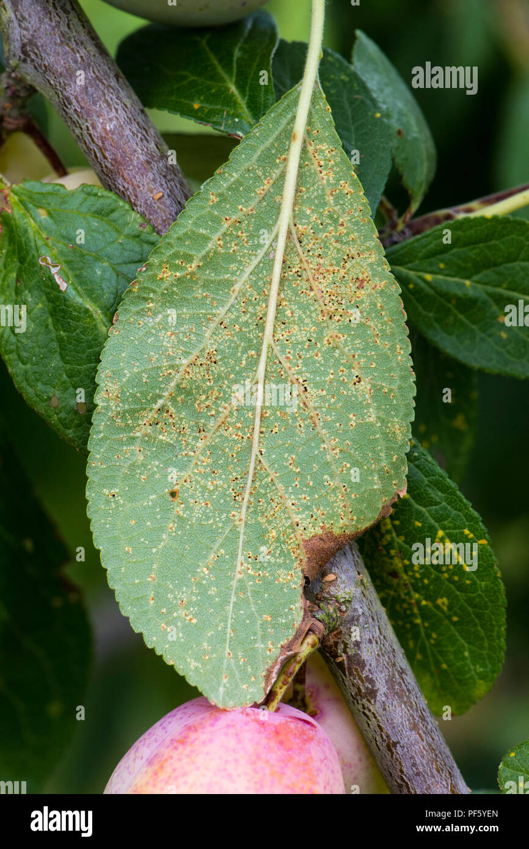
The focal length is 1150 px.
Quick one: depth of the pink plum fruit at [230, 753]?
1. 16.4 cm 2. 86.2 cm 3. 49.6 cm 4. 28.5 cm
1

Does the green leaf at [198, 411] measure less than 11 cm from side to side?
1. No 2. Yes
2

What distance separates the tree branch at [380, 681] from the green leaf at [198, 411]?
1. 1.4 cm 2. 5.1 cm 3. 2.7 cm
2

